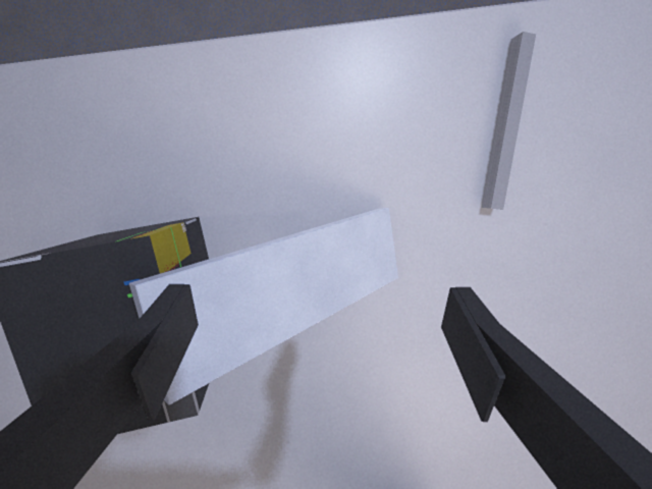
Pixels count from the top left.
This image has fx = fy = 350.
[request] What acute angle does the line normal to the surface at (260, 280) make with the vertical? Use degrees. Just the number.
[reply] 37
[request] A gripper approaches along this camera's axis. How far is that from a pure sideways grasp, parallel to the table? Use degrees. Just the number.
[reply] 78
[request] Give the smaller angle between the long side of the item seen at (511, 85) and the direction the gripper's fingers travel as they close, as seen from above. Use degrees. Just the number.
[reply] 85
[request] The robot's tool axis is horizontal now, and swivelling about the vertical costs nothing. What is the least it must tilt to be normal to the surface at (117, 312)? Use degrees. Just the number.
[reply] 90
